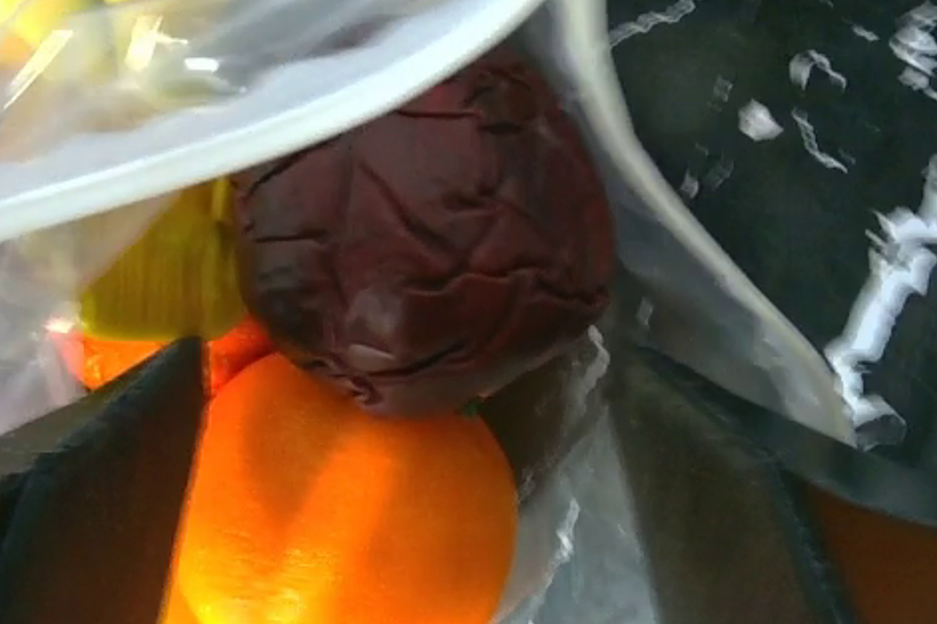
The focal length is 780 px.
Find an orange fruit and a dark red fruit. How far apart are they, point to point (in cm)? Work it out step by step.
Orange fruit: at (347, 555), depth ≈ 14.2 cm
Dark red fruit: at (427, 254), depth ≈ 12.8 cm
Difference in the image plane ≈ 5.7 cm
Depth difference = 14.2 − 12.8 = 1.4 cm
Straight-line distance = √(difference in the image plane² + depth difference²) = √(5.7² + 1.4²) = 5.9 cm
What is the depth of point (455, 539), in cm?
15.0
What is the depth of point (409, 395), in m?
0.136
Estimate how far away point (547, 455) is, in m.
0.193
